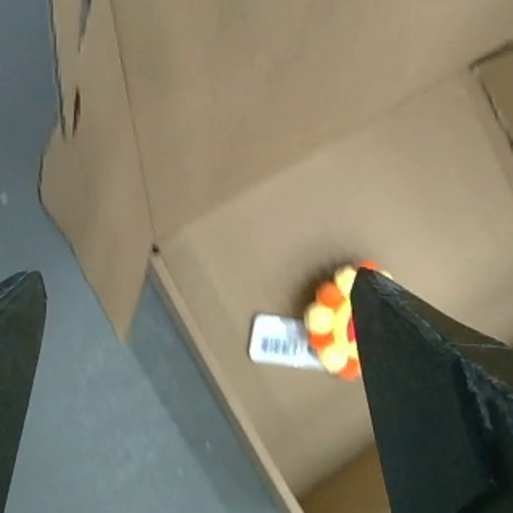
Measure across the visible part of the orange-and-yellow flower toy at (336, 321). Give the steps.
True size ≈ 6.2 cm
Endpoints: (328, 370), (346, 265)
Size in pixels = √((346 - 328)² + (370 - 265)²) = 107 px
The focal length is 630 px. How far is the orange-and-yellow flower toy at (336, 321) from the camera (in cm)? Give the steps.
Depth = focal length · true size / size in pixels = 630 · 6.2 / 107 = 36.5 cm
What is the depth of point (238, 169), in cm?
32.2
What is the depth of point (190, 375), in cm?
36.8
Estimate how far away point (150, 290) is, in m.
0.364
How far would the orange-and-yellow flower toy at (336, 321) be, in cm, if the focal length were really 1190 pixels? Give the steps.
Depth = focal length · true size / size in pixels = 1190 · 6.2 / 107 = 69.0 cm
